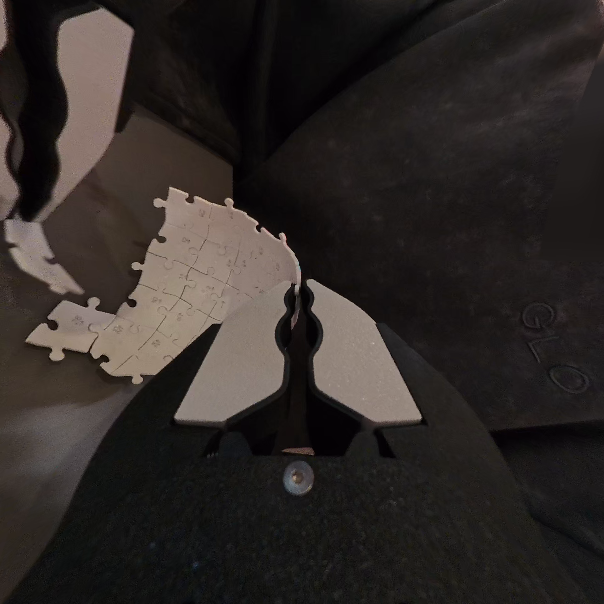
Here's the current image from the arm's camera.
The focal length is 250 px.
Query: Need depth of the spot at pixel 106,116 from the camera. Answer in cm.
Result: 10.6 cm
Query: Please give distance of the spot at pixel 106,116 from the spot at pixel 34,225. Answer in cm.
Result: 6.6 cm
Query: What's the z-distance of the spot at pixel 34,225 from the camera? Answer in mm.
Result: 124 mm
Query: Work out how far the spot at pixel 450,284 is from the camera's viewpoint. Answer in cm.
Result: 22.7 cm
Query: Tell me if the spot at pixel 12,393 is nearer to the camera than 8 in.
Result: Yep
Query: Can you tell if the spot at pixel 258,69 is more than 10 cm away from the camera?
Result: Yep
